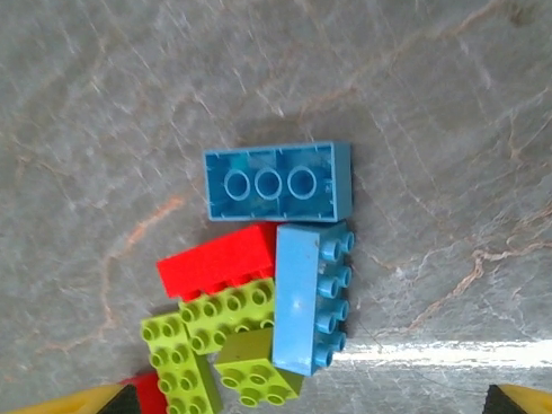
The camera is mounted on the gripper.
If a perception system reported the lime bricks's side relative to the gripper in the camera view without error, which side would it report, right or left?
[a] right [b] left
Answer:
b
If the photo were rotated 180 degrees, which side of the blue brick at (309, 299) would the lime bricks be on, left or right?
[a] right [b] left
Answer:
a
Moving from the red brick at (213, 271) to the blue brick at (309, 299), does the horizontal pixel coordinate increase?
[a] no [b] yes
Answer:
b
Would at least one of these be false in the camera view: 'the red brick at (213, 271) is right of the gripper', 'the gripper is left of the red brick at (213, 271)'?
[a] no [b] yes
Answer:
b
